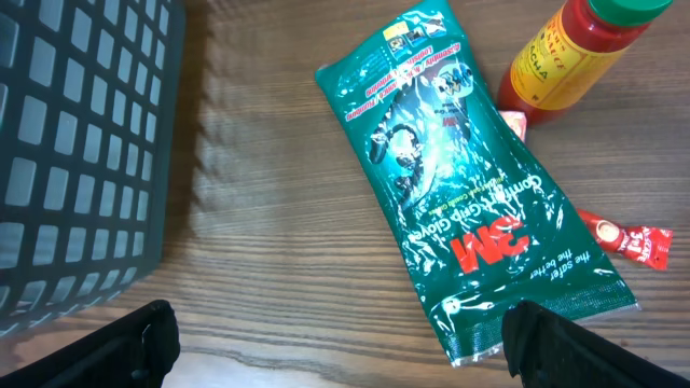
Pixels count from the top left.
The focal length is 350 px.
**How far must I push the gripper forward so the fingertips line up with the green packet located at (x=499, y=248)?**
Around 15.5 cm.

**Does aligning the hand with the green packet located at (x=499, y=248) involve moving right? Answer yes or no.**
Yes.

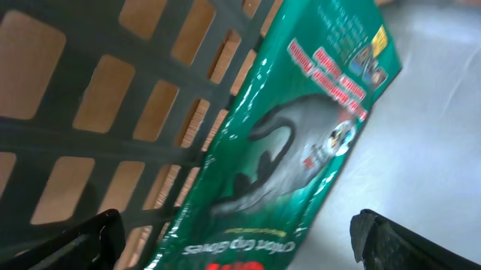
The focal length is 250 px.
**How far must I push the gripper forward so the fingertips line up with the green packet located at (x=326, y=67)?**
Around 8.6 cm.

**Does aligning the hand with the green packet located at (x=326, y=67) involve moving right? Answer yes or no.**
Yes.

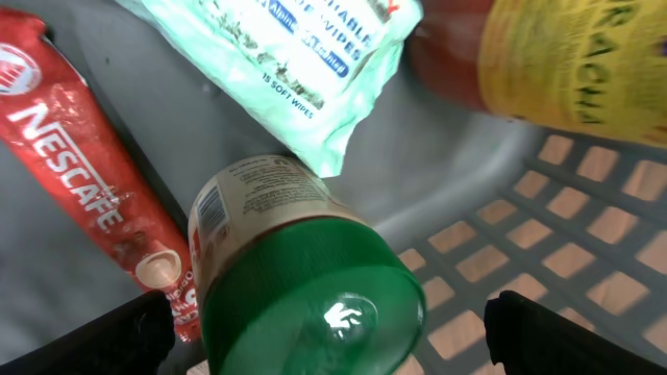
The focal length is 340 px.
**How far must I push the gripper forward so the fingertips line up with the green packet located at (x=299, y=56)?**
Around 3.8 cm.

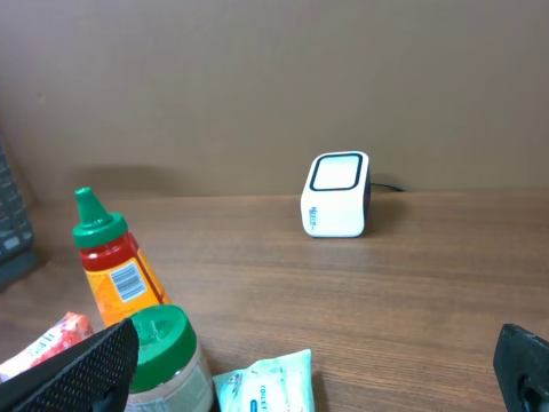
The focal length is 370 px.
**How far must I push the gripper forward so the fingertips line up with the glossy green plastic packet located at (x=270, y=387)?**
Around 11.8 cm.

